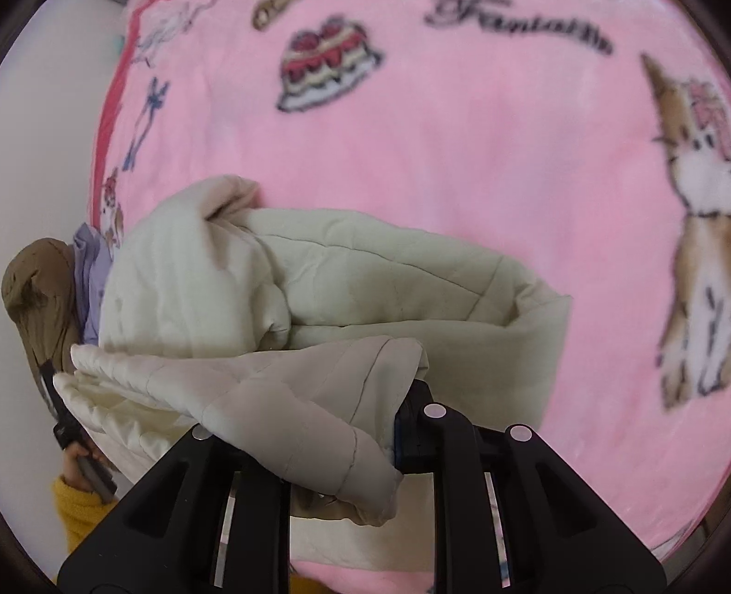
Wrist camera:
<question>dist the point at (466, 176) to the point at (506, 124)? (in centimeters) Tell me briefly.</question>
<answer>Roughly 4.5 cm in a straight line.</answer>
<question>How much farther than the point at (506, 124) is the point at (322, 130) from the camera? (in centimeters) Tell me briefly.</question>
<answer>Around 5.0 cm, I think.</answer>
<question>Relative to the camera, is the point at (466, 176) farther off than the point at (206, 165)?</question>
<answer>No.</answer>
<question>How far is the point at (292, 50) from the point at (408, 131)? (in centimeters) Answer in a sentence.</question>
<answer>My estimate is 15.4 cm.</answer>
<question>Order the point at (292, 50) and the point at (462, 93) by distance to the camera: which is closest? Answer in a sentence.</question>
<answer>The point at (462, 93) sits closer.</answer>
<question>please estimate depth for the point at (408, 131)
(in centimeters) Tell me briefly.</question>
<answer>Roughly 15.7 cm.</answer>
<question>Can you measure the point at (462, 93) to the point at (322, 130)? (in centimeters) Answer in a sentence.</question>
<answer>It's about 10.3 cm.</answer>
